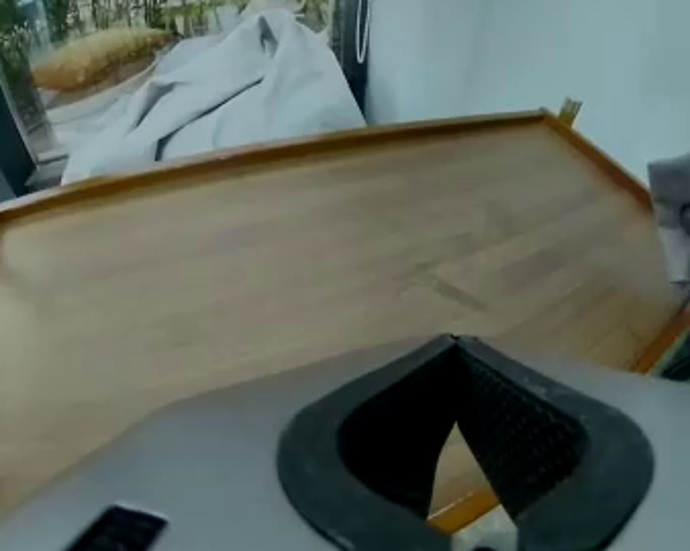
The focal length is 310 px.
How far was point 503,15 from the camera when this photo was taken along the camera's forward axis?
31.2cm

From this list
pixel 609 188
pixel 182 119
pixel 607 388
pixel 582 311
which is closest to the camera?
pixel 607 388

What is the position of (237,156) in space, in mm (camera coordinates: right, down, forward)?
(-96, -97, 259)

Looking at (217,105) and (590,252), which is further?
(217,105)

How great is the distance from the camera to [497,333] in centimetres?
18.0

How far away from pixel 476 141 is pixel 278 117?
276 mm

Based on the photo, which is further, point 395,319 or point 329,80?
point 329,80

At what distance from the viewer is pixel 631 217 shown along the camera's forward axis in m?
0.212

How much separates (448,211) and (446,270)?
57 millimetres

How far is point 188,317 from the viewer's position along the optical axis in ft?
0.661

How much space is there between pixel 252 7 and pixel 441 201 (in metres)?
0.780

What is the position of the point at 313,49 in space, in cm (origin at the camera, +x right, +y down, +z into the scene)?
(-6.9, -33.2, 40.1)

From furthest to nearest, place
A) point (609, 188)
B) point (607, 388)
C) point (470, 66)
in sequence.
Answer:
1. point (470, 66)
2. point (609, 188)
3. point (607, 388)

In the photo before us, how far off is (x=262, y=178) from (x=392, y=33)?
0.383 meters

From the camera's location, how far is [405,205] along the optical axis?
0.240 meters

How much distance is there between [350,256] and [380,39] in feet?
1.602

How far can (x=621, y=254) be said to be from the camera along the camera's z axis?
0.640ft

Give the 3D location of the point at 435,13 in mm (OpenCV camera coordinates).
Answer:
(103, -358, 312)

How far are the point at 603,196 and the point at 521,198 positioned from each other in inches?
3.92

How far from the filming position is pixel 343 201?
0.802 feet

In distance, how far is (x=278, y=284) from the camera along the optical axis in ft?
0.692

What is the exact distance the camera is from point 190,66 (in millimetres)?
521

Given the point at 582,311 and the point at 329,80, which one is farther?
the point at 329,80
